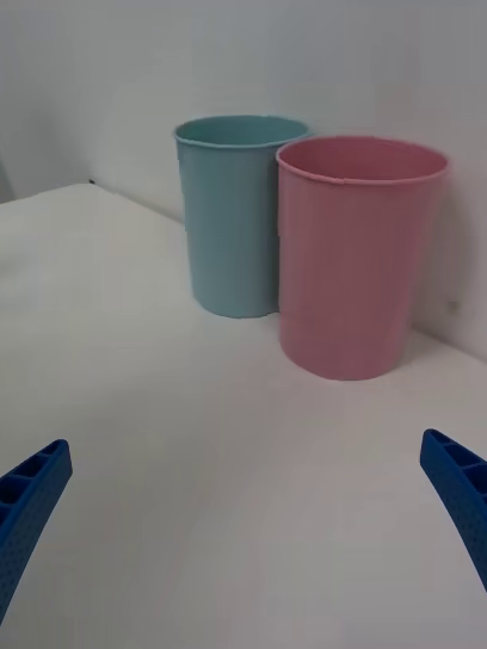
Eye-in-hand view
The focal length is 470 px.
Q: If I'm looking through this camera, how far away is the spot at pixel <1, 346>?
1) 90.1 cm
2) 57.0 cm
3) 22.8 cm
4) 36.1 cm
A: 2
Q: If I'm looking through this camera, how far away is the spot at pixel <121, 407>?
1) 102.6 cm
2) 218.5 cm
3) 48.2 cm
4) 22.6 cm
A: 3
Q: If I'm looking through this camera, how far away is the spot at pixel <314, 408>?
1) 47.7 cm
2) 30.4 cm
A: 1
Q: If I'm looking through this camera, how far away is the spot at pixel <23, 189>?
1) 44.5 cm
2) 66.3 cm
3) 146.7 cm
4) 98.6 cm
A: 3
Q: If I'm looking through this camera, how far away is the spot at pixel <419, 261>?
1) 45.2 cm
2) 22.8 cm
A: 1
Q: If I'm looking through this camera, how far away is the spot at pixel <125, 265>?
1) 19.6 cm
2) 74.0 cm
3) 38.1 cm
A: 2
